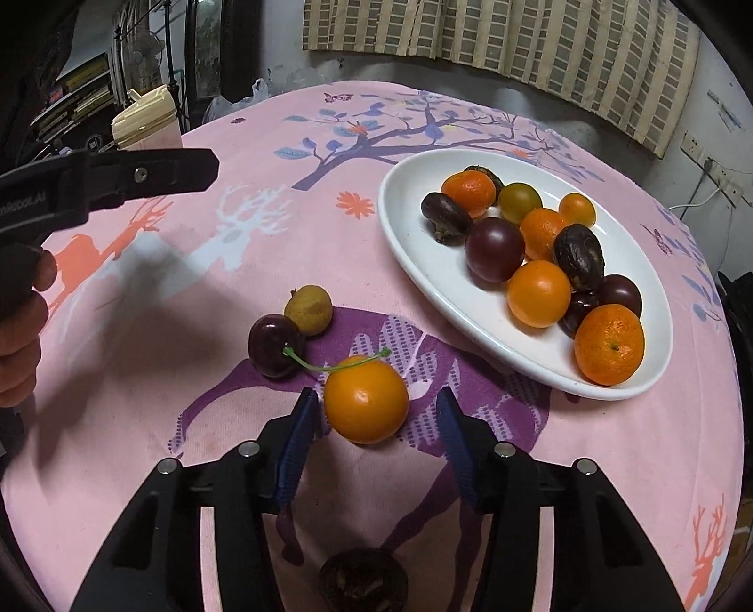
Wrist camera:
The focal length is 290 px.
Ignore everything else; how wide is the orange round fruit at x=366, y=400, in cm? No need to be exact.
Approximately 3 cm
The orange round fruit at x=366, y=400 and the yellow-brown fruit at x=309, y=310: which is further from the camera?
The yellow-brown fruit
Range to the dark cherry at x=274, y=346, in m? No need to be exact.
Approximately 0.12 m
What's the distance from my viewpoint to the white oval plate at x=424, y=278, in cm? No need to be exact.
Approximately 13 cm
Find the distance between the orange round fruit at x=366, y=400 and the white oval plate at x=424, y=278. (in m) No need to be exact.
Approximately 0.06 m
